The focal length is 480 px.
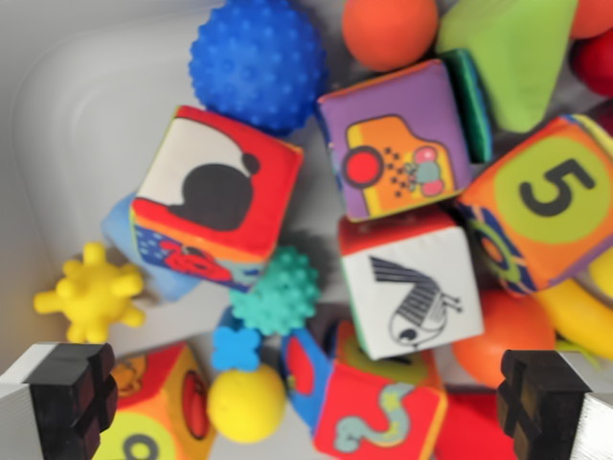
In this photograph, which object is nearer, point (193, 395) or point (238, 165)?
point (238, 165)

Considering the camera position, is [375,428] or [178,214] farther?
[375,428]

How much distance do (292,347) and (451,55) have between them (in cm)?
24.1

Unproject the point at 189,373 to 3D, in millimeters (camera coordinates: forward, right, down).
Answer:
(387, -98, 112)

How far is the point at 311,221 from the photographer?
0.378 meters

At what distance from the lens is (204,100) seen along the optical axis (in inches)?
11.63

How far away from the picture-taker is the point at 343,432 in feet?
1.128

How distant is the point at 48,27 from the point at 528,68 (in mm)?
297

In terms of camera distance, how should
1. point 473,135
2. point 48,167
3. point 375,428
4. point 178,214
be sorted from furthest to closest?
point 48,167, point 375,428, point 473,135, point 178,214

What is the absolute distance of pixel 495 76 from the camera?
0.912 ft

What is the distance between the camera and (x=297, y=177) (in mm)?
369

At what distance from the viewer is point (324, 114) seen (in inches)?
11.25

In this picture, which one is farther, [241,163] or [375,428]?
[375,428]

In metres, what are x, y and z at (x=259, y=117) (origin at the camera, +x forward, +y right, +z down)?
(0.290, -0.032, -0.068)

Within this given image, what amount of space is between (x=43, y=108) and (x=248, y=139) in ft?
0.592

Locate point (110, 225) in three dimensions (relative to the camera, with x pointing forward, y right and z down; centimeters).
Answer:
(35.2, -14.6, -0.4)

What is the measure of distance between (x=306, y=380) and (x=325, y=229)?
0.116 meters

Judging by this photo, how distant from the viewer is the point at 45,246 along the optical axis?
37.2cm

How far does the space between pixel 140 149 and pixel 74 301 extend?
120mm

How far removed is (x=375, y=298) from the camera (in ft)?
1.033

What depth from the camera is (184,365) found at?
0.383 metres

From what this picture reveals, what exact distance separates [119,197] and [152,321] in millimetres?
107

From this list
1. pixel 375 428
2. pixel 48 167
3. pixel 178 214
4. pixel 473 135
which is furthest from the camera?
pixel 48 167
